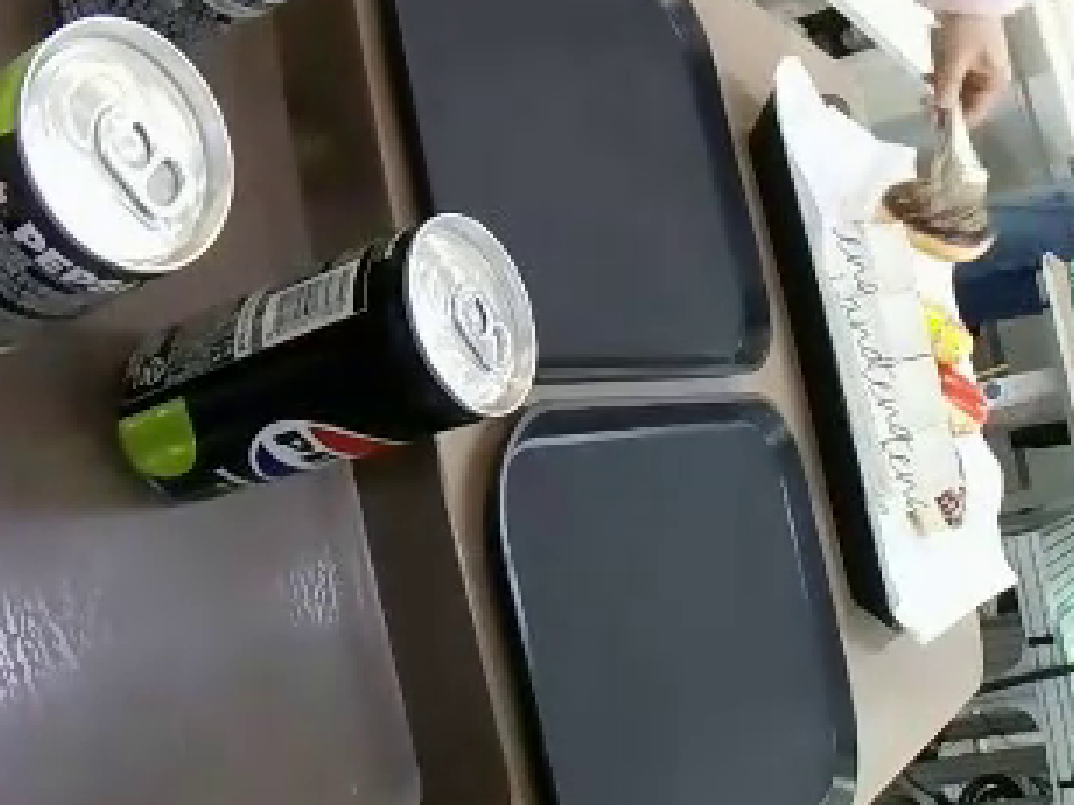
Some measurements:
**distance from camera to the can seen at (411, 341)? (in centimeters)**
28.2 cm from the camera.

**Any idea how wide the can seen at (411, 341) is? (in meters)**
I'd say 0.046 m.

